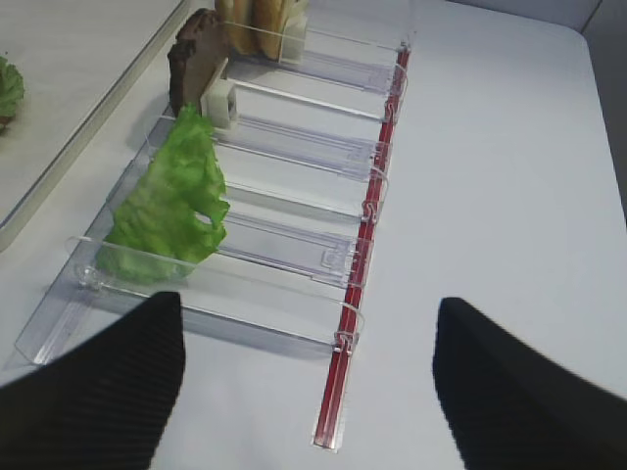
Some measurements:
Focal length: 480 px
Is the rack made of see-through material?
Yes, the rack is transparent.
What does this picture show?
A clear plastic rack with several slots stands on a white surface, holding a leafy green piece and some brown and tan food-like items, with two dark gripper fingertips at the bottom.
Guess how far point (559, 172) is from the lens.
41.7 cm
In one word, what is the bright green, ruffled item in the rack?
Lettuce
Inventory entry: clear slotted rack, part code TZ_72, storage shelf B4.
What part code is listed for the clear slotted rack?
The listed part code is TZ_72.
Would you say the red strip at (353, 295) lies more than 70 cm from where the camera is?
no
Check whether the distance from the camera to the lettuce at (171, 201) is below 10 cm.
no
